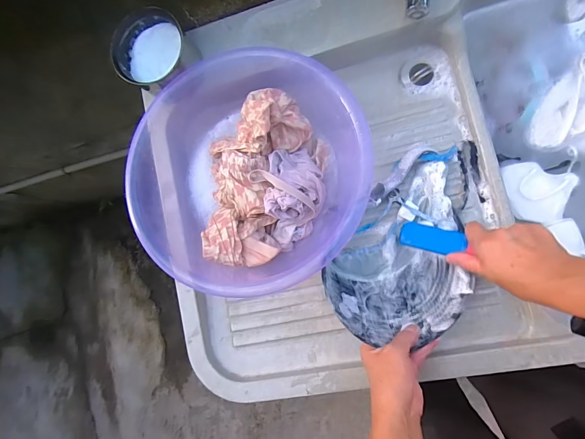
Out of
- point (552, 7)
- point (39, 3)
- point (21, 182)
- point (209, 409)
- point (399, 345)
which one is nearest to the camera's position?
point (399, 345)

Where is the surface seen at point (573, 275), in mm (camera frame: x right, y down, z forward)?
(265, 53, 325)

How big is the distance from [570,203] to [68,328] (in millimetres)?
1636

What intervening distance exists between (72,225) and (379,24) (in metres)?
1.371

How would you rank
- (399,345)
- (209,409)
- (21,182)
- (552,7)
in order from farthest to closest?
1. (209,409)
2. (21,182)
3. (552,7)
4. (399,345)

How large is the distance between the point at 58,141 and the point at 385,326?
0.856 metres

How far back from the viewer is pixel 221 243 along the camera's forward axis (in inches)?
18.50

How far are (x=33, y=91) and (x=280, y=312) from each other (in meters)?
0.569

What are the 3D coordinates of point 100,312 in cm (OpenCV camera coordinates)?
(-75.7, 36.7, 136.5)

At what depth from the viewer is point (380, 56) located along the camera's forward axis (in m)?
0.539

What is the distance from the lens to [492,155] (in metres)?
0.469

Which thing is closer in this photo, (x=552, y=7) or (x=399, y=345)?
(x=399, y=345)

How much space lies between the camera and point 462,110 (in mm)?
504

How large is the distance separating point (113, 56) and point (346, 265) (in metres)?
0.438

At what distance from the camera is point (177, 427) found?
1.304 meters

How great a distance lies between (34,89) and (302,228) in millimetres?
525

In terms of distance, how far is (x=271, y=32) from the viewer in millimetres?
513

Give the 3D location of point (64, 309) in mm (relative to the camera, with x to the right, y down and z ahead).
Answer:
(-909, 361, 1377)

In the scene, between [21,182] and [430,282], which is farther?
[21,182]

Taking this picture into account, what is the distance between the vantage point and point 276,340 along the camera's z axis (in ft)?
1.663

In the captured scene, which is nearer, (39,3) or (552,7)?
(39,3)

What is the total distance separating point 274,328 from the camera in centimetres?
51.0

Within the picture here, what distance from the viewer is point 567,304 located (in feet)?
1.056
